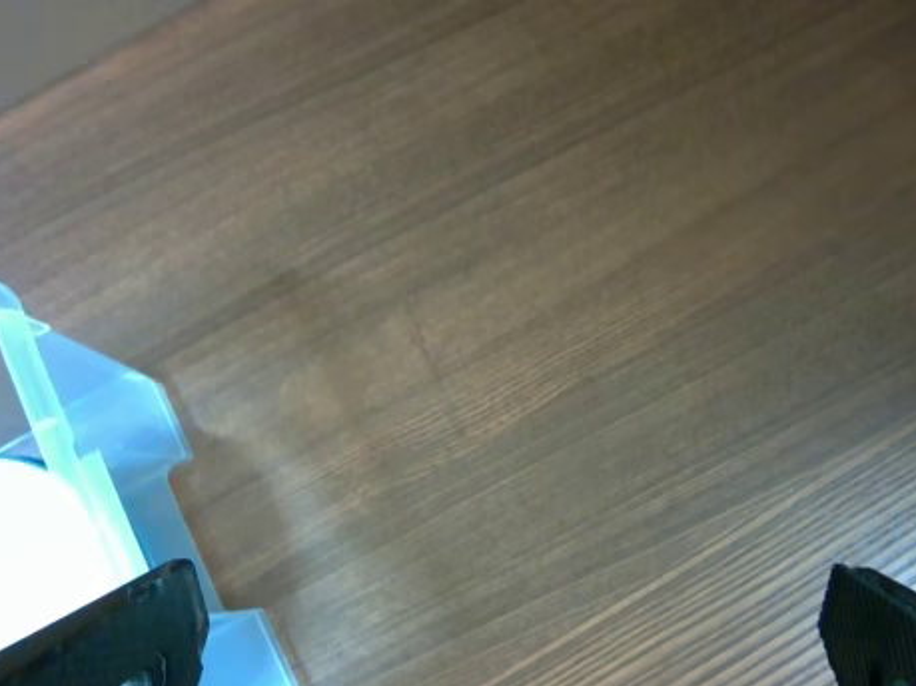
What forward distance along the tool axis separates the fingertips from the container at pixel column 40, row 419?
16.4 cm
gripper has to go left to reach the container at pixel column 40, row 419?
yes
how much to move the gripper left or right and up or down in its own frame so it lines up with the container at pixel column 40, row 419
left: 20.9 cm and down: 6.7 cm
